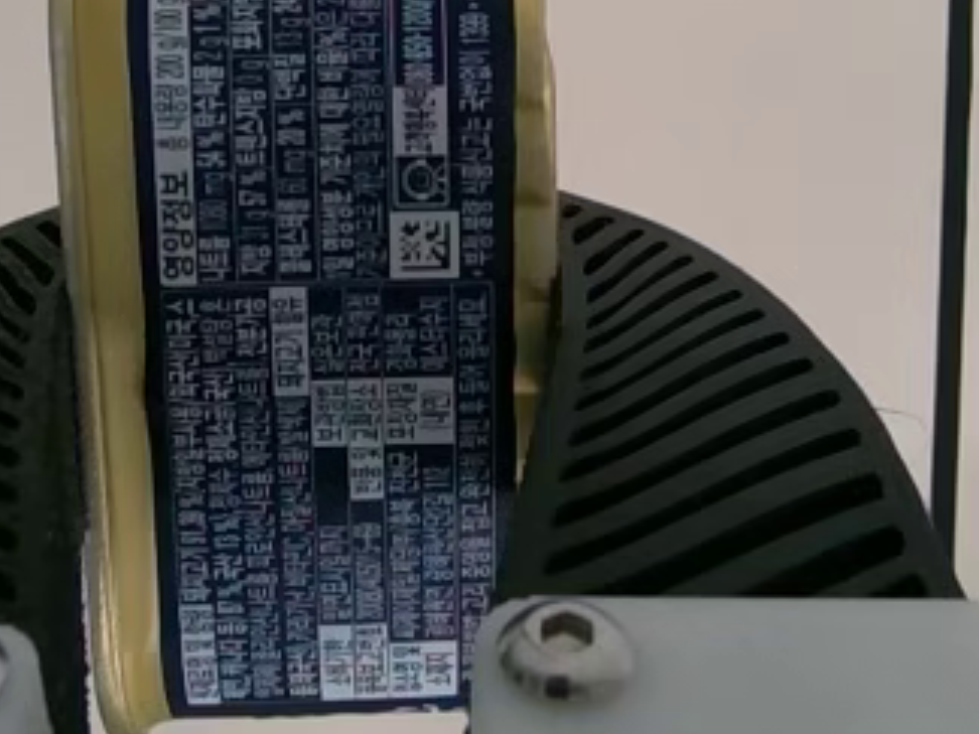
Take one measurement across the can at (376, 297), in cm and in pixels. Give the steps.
Real size ≈ 4.6 cm
Edge pixels: (76, 318), (549, 286)
Size in pixels = sqrt((549 - 76)^2 + (318 - 286)^2) = 474 px
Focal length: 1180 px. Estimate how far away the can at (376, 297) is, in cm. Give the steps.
Distance from the camera = focal length * real size / size in pixels = 1180 * 4.6 / 474 = 11.5 cm
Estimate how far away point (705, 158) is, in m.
0.596
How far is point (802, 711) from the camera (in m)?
0.063
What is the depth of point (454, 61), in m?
0.113
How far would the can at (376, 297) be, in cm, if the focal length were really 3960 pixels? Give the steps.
Distance from the camera = focal length * real size / size in pixels = 3960 * 4.6 / 474 = 38.4 cm
